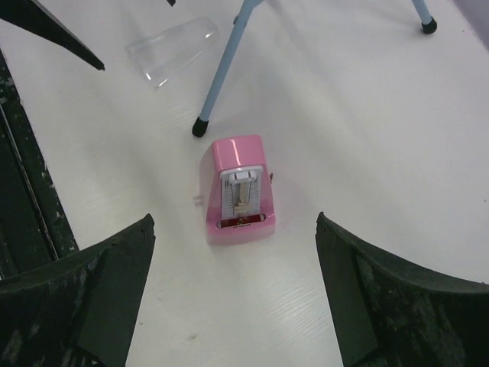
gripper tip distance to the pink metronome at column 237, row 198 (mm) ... 115
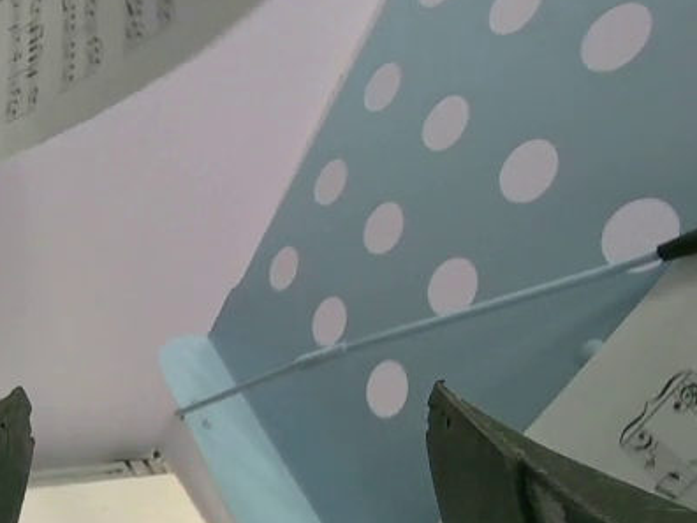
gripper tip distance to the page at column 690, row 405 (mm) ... 110
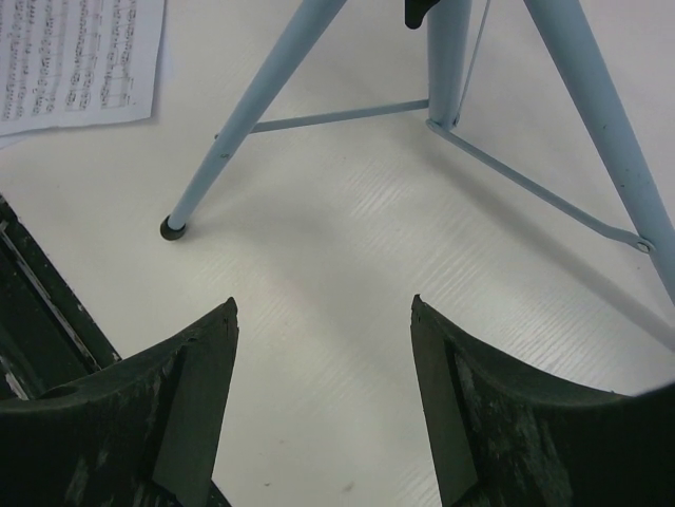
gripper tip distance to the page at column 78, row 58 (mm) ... 446
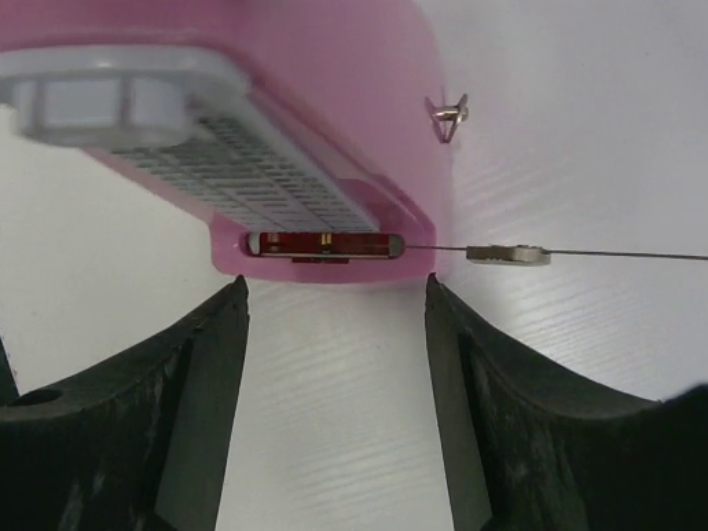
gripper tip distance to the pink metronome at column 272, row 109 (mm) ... 81
